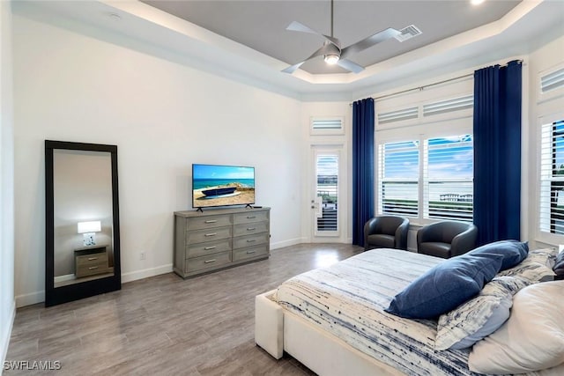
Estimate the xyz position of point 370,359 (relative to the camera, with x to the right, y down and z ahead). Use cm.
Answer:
(53, 103, 159)

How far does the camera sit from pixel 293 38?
13.4 feet

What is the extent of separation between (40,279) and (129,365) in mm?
2000

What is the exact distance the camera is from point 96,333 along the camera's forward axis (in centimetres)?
248

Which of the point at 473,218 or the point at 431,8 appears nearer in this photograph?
the point at 431,8

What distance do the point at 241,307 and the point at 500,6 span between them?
16.1ft

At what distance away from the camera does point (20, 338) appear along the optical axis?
2.40 metres

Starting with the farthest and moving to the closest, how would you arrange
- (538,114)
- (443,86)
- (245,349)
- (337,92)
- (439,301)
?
(337,92)
(443,86)
(538,114)
(245,349)
(439,301)

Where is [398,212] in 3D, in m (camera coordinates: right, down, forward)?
(2.36, 0.50, 5.34)

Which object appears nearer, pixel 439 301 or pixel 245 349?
pixel 439 301

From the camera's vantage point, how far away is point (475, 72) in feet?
13.8

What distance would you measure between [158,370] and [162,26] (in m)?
3.86

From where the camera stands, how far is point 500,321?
4.17ft

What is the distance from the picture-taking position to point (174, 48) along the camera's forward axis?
4.04 metres

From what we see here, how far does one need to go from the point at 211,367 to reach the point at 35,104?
11.4 ft

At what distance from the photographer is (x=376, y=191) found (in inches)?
222

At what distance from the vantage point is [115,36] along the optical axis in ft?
11.8

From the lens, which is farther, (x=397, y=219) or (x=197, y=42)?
(x=397, y=219)

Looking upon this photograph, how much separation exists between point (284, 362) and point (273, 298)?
0.48 metres

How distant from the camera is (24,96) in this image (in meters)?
3.02

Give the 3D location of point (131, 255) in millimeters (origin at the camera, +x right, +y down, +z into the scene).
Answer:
(-2147, 970, 3777)

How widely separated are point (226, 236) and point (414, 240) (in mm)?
3549

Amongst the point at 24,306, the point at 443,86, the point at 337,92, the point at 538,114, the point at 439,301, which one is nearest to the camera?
the point at 439,301
